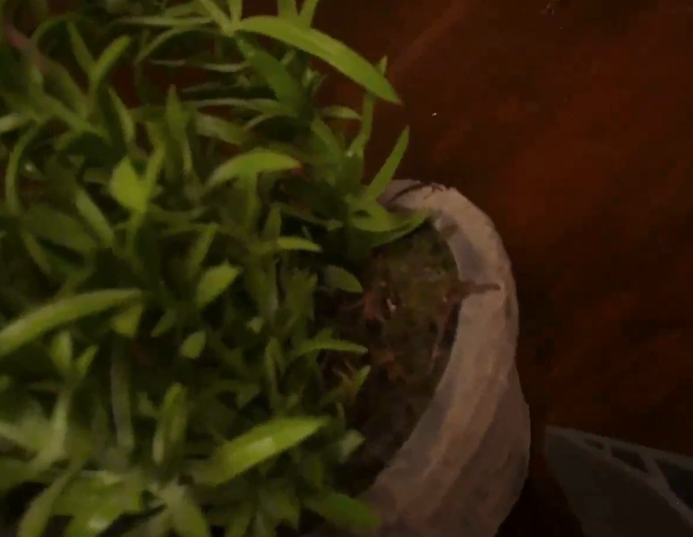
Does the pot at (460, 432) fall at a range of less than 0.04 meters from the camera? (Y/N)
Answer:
N
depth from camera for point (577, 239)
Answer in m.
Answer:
0.169 meters
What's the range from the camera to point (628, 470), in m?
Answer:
0.084 meters
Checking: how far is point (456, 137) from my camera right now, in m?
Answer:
0.244 meters
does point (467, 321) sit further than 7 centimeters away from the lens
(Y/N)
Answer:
Y
